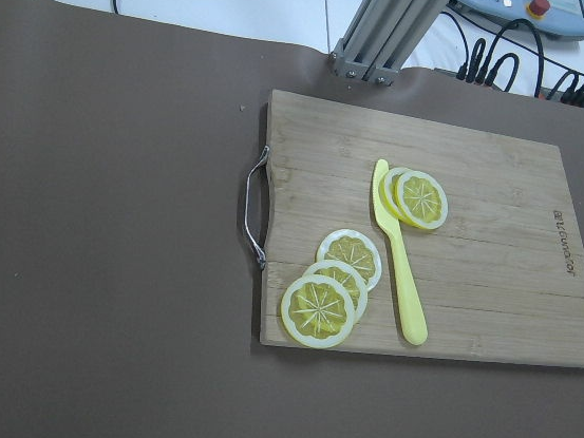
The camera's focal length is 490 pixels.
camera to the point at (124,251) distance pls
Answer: Its depth is about 38.0 centimetres.
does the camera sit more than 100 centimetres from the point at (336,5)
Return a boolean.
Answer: false
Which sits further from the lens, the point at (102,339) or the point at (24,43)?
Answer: That would be the point at (24,43).
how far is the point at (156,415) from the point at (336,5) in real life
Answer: The distance is about 62.2 centimetres.
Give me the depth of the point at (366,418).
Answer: It's roughly 38.4 centimetres from the lens.
